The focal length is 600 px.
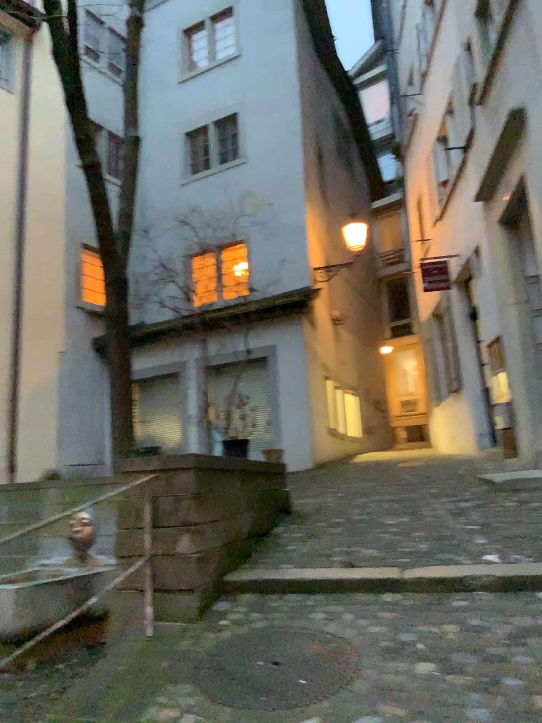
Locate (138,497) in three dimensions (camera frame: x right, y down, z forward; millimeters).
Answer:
(-738, 804, 3365)

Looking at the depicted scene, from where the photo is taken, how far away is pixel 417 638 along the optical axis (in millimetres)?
2713

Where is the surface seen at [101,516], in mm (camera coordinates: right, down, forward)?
(-954, 925, 3400)

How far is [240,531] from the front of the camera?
152 inches

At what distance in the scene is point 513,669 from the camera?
2408 mm

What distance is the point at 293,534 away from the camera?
14.6 feet

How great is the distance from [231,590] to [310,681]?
111 cm

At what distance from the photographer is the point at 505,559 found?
343 centimetres

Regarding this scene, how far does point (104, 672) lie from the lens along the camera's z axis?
2668 millimetres

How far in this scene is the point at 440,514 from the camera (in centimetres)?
464

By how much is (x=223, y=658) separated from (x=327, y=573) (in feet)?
3.13

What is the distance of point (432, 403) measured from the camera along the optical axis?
11.6 feet

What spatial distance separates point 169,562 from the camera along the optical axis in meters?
3.42

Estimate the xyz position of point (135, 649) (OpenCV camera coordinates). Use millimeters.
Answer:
(-637, 1404, 2846)
